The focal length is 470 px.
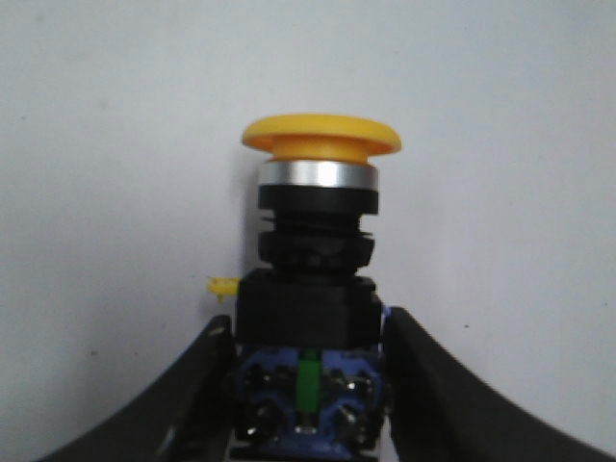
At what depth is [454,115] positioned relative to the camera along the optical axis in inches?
6.37

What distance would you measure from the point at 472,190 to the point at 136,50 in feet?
0.381

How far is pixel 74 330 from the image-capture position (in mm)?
132

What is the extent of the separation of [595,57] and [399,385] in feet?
0.519

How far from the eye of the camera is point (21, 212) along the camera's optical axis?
128 millimetres

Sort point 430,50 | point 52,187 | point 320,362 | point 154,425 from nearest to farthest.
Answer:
point 154,425
point 320,362
point 52,187
point 430,50

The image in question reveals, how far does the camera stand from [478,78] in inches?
6.44

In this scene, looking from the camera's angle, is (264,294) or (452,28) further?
(452,28)

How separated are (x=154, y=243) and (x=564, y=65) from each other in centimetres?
15.4

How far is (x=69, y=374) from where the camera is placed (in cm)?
13.2

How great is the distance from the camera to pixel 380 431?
0.084m

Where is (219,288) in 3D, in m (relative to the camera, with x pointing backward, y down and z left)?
(-0.111, 0.016, 0.020)

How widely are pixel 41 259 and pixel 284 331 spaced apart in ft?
0.249

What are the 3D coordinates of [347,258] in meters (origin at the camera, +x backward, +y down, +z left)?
(-0.102, 0.008, -0.009)

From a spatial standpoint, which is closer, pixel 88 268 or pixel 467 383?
pixel 467 383

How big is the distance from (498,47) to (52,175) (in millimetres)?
148

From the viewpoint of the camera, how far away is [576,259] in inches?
6.99

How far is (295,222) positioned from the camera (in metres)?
0.103

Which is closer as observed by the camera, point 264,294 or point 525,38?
point 264,294

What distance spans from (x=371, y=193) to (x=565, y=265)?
0.109 meters

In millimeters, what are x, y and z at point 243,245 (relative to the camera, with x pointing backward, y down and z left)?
(-144, 8, 19)

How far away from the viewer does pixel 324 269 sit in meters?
0.101

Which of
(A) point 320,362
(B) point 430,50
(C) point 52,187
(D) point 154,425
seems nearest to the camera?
(D) point 154,425
